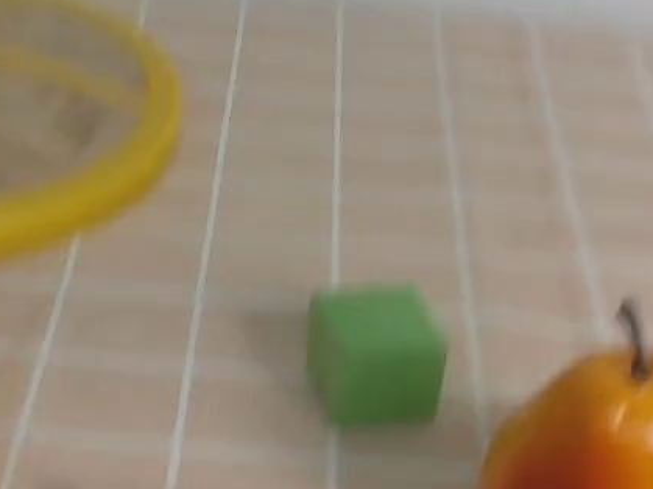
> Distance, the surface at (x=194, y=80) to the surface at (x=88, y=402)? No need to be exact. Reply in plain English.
The direct distance between the surface at (x=194, y=80) and the surface at (x=88, y=402) works out to 9 inches.
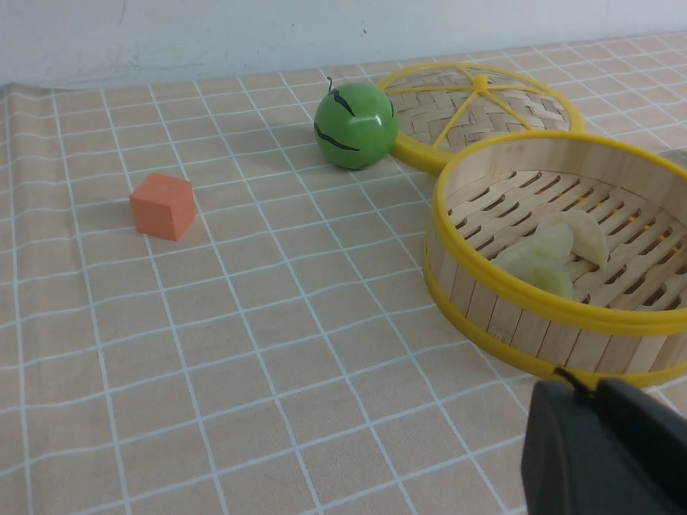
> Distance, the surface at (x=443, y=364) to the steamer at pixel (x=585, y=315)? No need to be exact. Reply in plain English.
The direct distance between the surface at (x=443, y=364) and the steamer at pixel (x=585, y=315) works out to 4 inches.
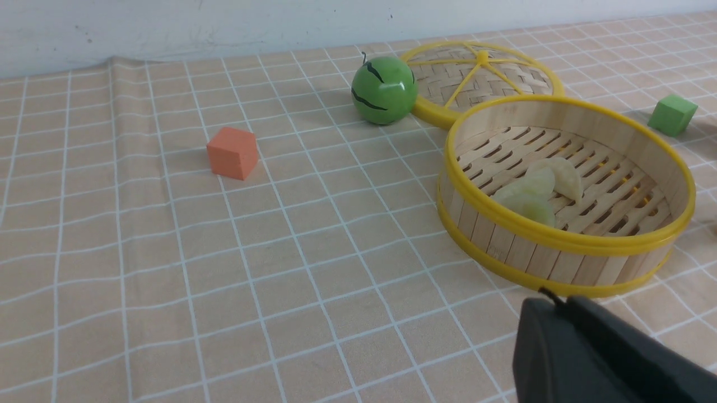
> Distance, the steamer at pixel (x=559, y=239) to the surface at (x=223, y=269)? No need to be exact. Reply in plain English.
The direct distance between the steamer at pixel (x=559, y=239) and the surface at (x=223, y=269) works out to 11 inches.
